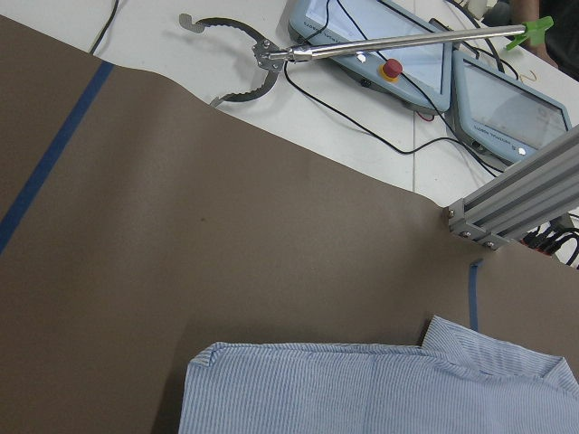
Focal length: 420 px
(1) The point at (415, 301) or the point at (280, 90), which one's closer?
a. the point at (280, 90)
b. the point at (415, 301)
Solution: b.
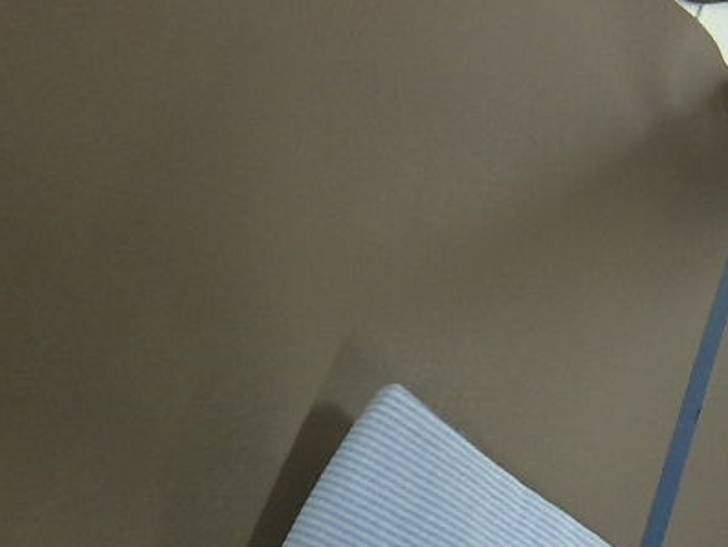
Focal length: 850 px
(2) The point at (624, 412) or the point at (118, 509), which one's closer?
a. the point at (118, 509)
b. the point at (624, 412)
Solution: a.
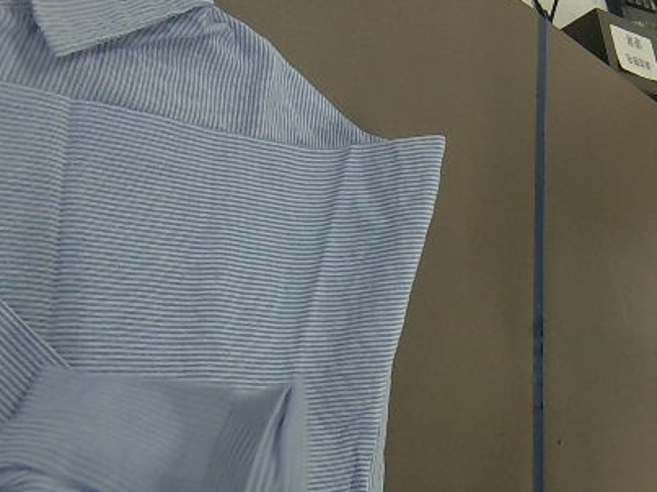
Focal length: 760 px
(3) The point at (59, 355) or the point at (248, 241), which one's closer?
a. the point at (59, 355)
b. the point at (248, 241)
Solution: a.
